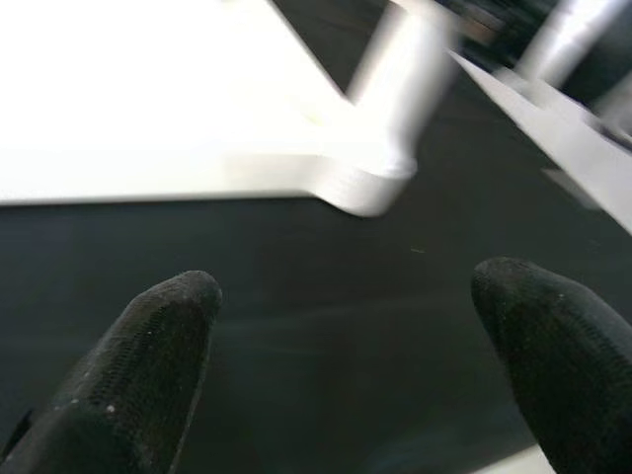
[request] Compare the point at (329, 212) with the point at (609, 391): which one is closer to the camera?
[reply] the point at (609, 391)
[request] What is the distance between the camera and the point at (568, 361)?
[reply] Close to 6.8 cm.
[request] Let me know the depth of the point at (558, 337).
[reply] Its depth is about 7.0 cm.
[request] Based on this photo, what's the distance between the point at (568, 361) and the point at (529, 410)?
[reply] Just about 1.6 cm.
[request] Camera-to-point at (137, 404) range?
[reply] The point at (137, 404) sits about 6.3 cm away.
